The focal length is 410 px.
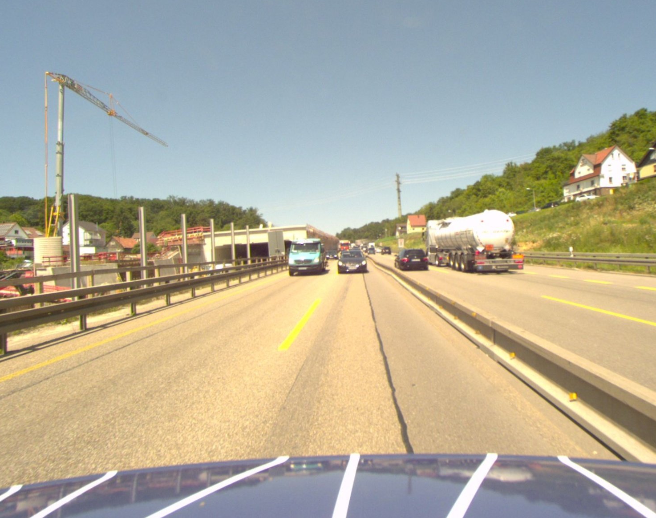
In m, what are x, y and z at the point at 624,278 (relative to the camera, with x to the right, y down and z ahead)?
(12.68, 0.85, 16.40)

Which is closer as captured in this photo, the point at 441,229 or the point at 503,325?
the point at 503,325

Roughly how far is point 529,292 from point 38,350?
1309 cm

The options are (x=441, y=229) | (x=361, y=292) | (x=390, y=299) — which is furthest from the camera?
(x=441, y=229)

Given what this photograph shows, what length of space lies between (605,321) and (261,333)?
704 cm

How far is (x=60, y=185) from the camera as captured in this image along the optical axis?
61191 millimetres

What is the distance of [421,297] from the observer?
37.7ft

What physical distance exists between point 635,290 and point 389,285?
875cm

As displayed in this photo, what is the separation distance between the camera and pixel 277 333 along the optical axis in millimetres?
8247

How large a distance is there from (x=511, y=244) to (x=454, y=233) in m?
5.93

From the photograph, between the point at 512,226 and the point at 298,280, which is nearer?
the point at 512,226

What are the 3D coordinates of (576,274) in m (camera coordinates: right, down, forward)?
(12.66, 0.77, 19.72)

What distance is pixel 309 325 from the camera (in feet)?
29.7

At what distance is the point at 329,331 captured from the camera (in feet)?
26.8

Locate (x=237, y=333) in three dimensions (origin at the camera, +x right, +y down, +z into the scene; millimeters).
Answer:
(-1834, 1527, 8589)

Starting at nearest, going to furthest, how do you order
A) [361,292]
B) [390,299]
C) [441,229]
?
[390,299] < [361,292] < [441,229]

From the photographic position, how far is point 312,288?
1713 centimetres

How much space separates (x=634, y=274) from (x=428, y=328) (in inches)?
594

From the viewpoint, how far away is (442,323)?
814 centimetres

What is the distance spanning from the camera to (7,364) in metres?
6.98

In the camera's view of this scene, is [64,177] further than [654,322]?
Yes

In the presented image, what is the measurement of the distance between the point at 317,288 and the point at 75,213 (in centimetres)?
968

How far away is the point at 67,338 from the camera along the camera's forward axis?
29.4 feet
